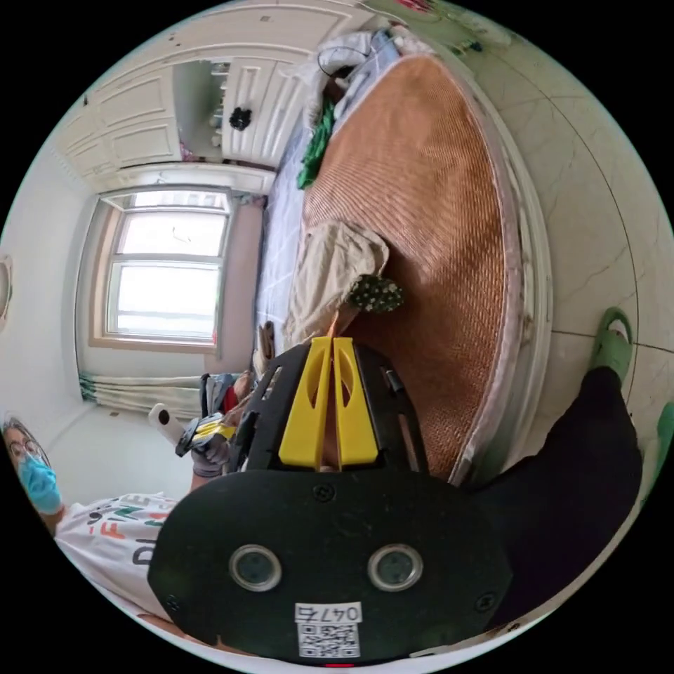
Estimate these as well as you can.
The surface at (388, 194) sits 1.0 feet from the camera.
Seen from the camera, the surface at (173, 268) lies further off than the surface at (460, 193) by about 7.1 feet.
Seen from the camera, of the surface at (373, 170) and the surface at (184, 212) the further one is the surface at (184, 212).
